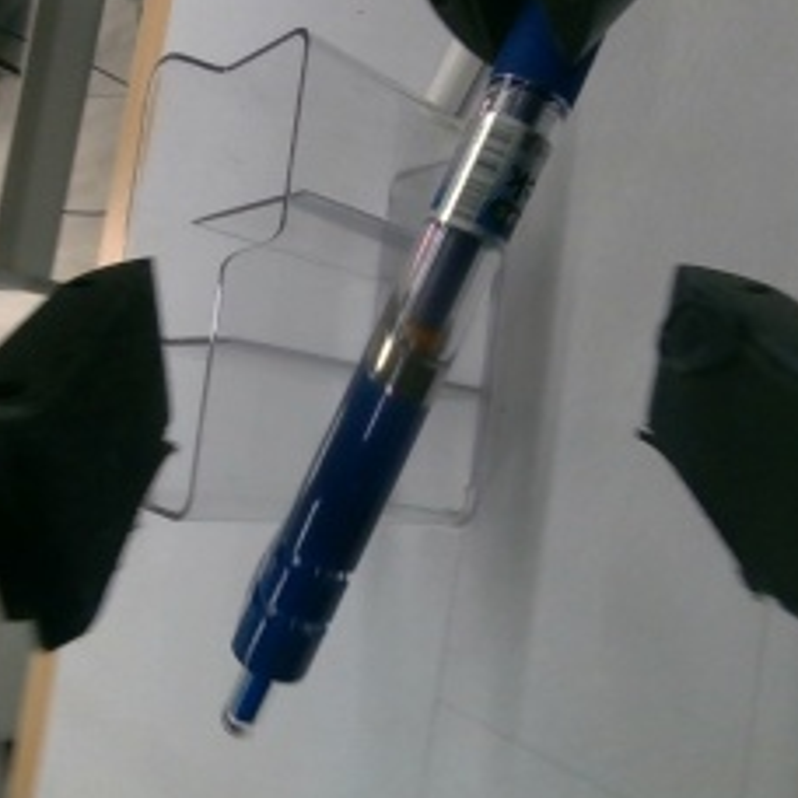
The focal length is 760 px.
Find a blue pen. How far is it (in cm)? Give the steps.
Pixel: (313, 558)
Edges: (232, 729), (552, 44)
Size in the image = √((552 - 232)² + (729 - 44)²) = 756 px
Actual size ≈ 10.2 cm
Depth = focal length · actual size / size in the image = 760 · 10.2 / 756 = 10.3 cm
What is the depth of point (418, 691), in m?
0.250
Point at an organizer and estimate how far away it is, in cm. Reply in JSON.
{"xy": [295, 152], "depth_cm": 19.1}
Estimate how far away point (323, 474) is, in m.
0.103
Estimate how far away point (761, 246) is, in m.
0.186
